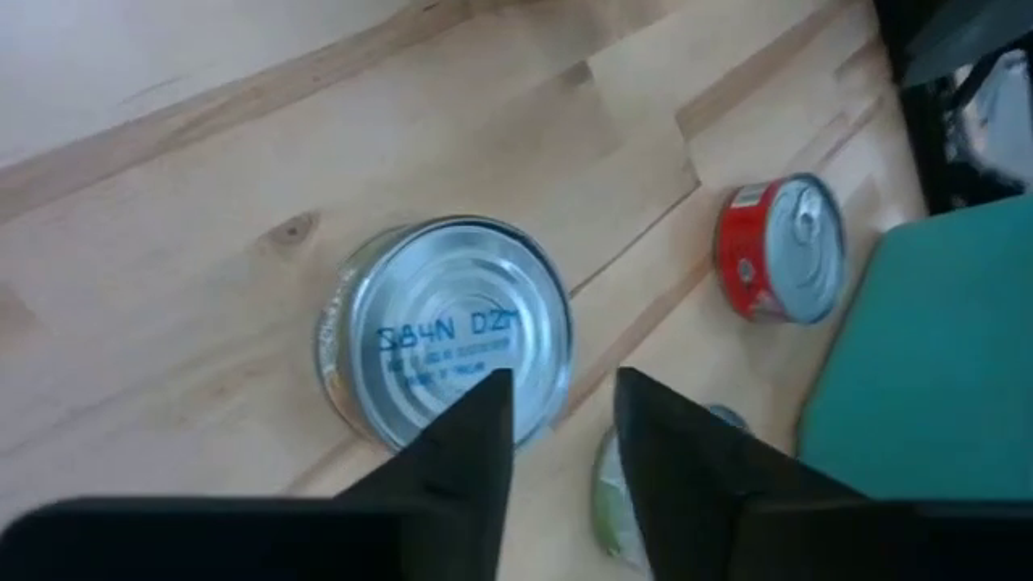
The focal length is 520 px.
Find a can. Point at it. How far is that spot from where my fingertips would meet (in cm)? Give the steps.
Where the fingertips would meet: pixel (569, 387), depth ≈ 11.0 cm
Can: pixel (446, 312), depth ≈ 16.5 cm
Ahead = object depth − fingertip depth = 16.5 − 11.0 = 5.5 cm
Right of the fingertips ≈ -3.4 cm
Down from the fingertips ≈ -1.4 cm
Distance = √(ahead² + right² + down²) = √(5.5² + (-3.4)² + (-1.4)²) = 6.6 cm
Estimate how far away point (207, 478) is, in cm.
15.6
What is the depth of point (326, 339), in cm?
17.2
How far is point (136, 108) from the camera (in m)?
0.146
